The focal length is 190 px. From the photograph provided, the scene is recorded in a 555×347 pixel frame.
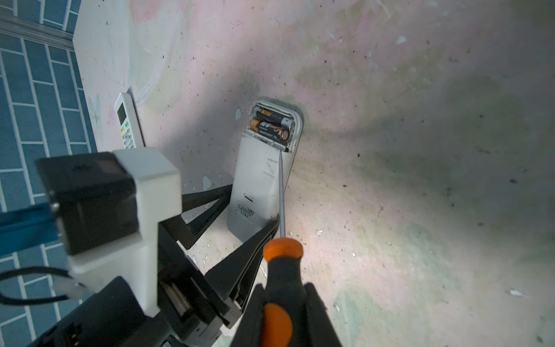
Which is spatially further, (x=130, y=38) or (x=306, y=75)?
(x=130, y=38)

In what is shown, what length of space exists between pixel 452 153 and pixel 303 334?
119mm

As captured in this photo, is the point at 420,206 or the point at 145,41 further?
the point at 145,41

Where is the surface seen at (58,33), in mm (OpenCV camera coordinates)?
(-620, -385, 546)

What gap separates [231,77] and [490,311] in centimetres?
26.0

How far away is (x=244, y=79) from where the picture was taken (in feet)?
0.640

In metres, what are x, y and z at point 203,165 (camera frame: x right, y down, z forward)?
(-0.103, -0.020, 0.256)

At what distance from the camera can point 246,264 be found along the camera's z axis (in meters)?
0.158

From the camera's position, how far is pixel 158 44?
10.99 inches

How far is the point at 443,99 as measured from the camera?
0.111 meters

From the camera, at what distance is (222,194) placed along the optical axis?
0.666 feet

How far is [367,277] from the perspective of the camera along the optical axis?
150mm

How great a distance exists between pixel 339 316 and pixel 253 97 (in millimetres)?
203

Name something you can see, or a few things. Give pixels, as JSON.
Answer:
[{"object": "blue wall", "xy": [45, 105]}]

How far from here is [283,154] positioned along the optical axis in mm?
164

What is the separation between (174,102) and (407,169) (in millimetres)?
293

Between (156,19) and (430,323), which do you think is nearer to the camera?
(430,323)

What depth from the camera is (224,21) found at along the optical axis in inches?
7.88
